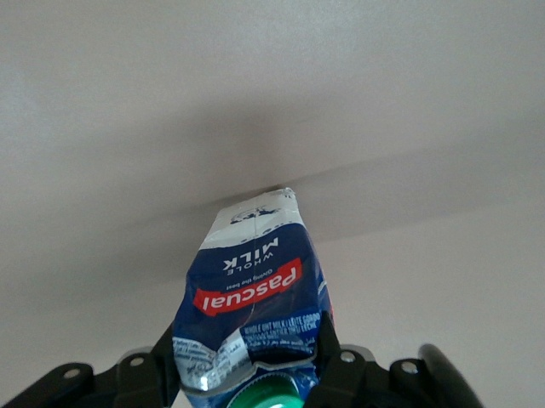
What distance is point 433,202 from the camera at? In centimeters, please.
Its depth is about 35.2 cm.
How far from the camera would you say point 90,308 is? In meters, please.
I'd say 0.406 m.
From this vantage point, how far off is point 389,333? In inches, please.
16.7 in, roughly.
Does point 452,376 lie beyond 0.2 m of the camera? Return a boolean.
False
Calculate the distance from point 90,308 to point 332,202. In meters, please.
It comes to 0.323 m.
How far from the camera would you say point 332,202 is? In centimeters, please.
I'd estimate 35.2 cm.
